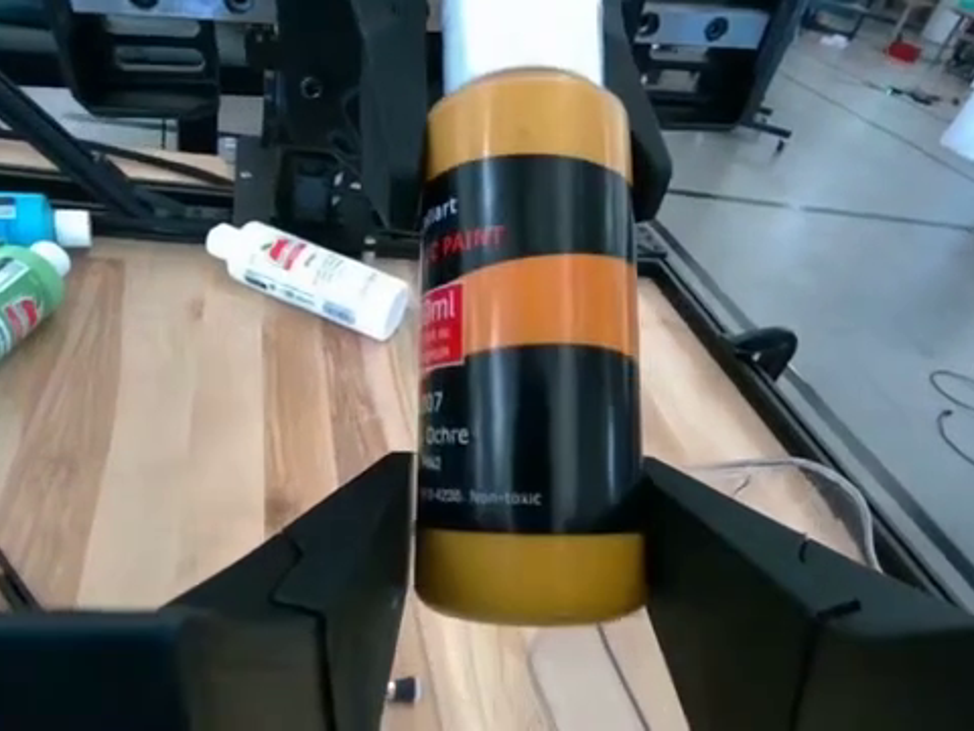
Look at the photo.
Facing the camera, which way do I nudge the white cap at <502, 33> so it gets nearer the white bottle at <281, 264>, my right or left?
right
A robot computes the horizontal offset from the ochre paint bottle at <528, 388> to the white bottle at <281, 264> in image pixels, with x increasing rightward. Is that offset positive or negative?
negative
Sweeping your gaze up the frame from its lower edge, which would you notice first, the ochre paint bottle at <528, 388> or the white cap at <502, 33>?
the ochre paint bottle
